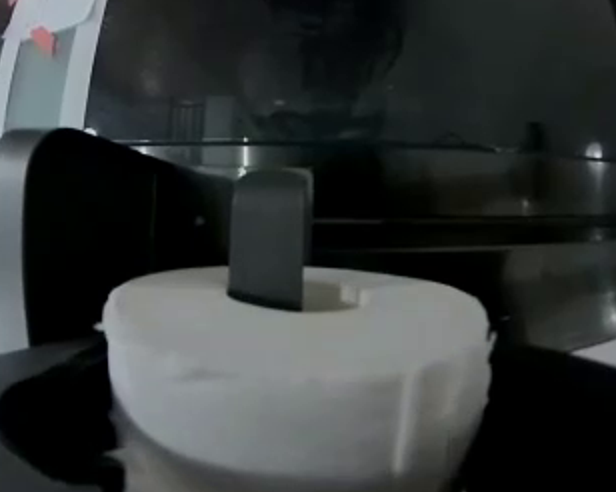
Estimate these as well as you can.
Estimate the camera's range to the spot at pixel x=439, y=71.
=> The depth is 0.355 m.
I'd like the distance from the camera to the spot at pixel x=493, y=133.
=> Looks like 0.366 m.
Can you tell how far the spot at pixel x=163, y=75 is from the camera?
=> It's roughly 0.357 m from the lens.
